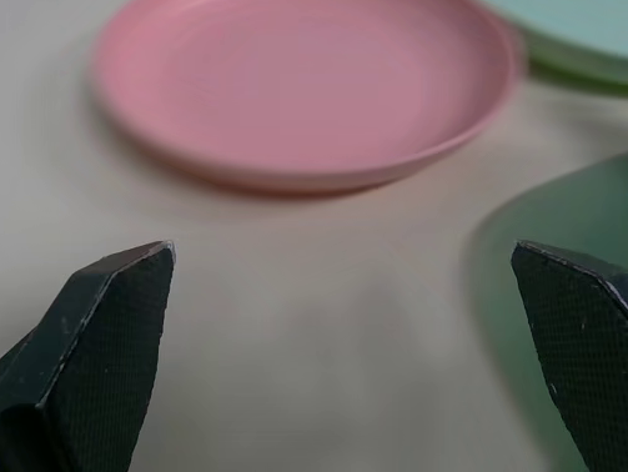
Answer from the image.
nearer the camera? pixel (130,197) or the pink plate seen at (300,69) Pixel (130,197)
Depth to pixel (251,202), please. No need to be exact. Spell it out. Nineteen centimetres
How far is pixel (621,176) from me, looking through this camera? No need to be exact. Spell it out. Twenty centimetres
How much distance separates the camera from pixel (445,431)? No need to be exact. Spell it out. Fourteen centimetres
Is pixel (90,301) nearer to the camera than pixel (418,445), or the other way round? Pixel (90,301)
